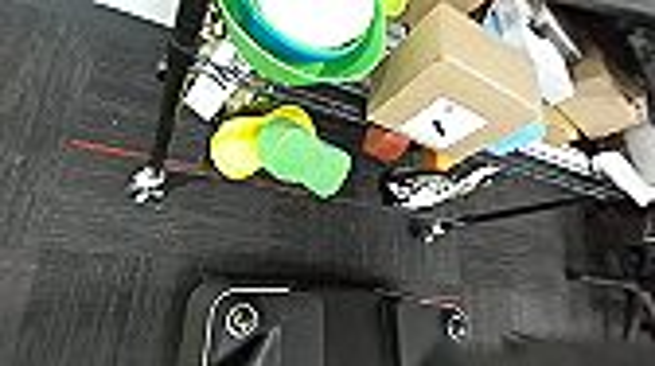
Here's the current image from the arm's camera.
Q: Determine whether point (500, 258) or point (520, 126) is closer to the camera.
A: Point (520, 126)
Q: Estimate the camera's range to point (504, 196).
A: Approx. 153.7 cm
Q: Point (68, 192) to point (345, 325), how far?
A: Approx. 67.9 cm
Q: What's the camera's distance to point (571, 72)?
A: Approx. 59.2 cm
